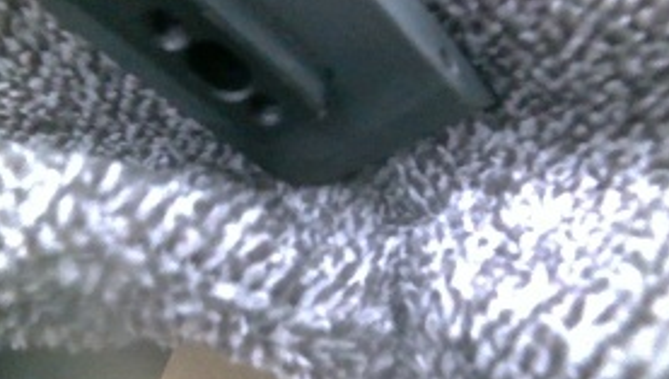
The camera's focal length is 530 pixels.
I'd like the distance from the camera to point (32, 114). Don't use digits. Five centimetres
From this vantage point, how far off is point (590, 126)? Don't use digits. Five centimetres
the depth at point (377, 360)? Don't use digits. Five centimetres
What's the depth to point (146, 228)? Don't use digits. Five centimetres
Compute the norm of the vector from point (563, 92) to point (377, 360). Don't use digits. Three centimetres
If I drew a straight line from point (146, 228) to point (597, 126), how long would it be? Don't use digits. Four centimetres
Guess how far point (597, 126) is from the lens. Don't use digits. Five centimetres
